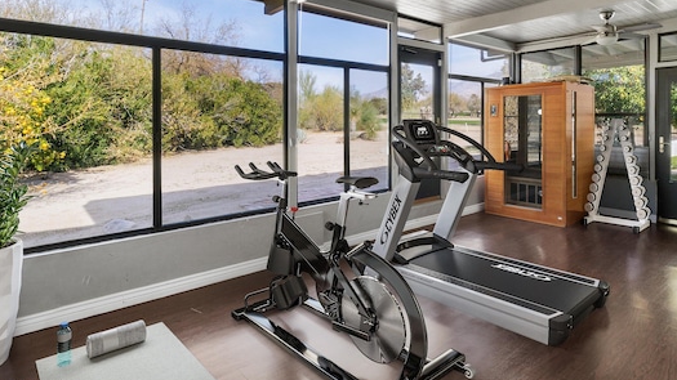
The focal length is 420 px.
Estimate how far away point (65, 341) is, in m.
2.557
